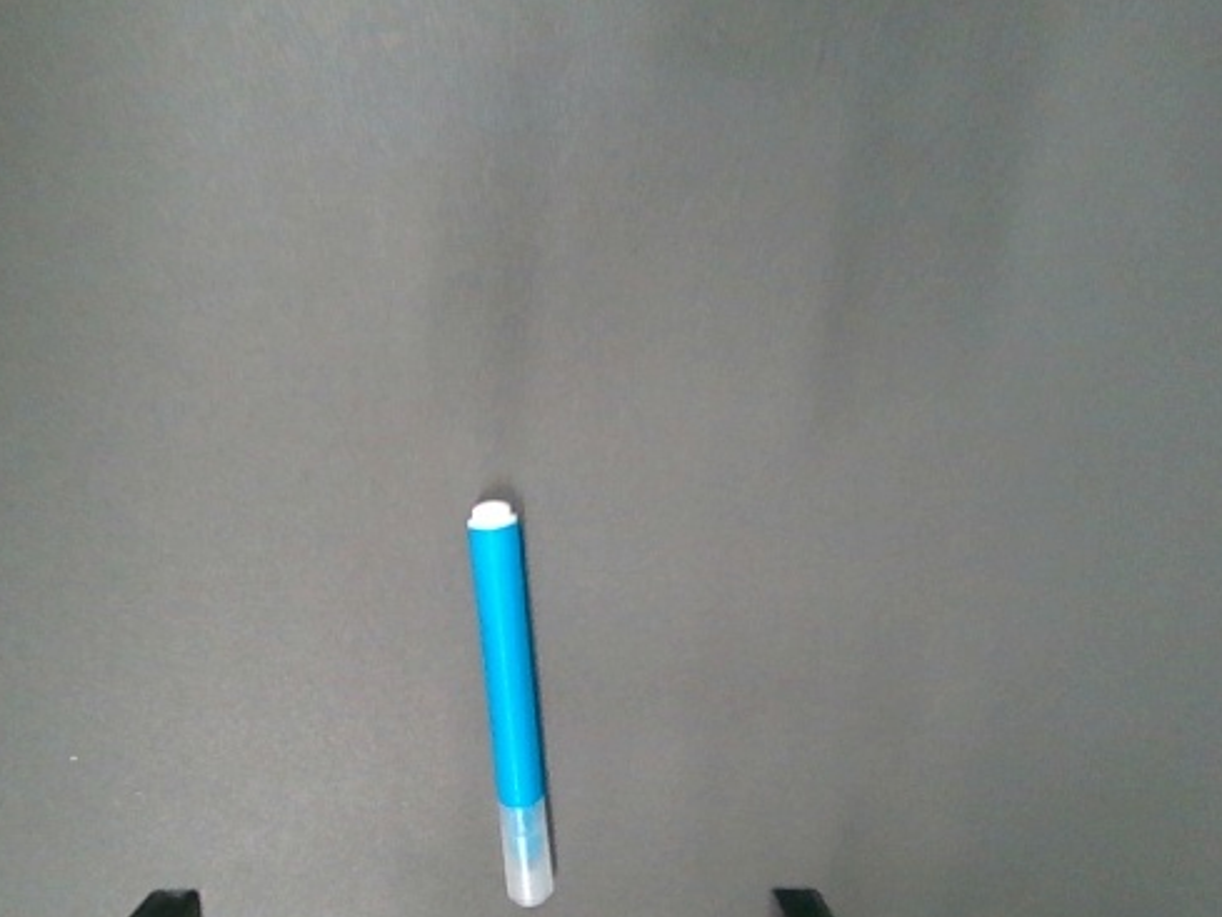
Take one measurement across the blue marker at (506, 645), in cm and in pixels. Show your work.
True size ~ 13.7 cm
Endpoints: (490, 500), (535, 905)
Size in pixels = sqrt((535 - 490)**2 + (905 - 500)**2) = 407 px
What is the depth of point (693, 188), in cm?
28.7
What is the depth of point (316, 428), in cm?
29.5
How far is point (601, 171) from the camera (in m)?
0.28
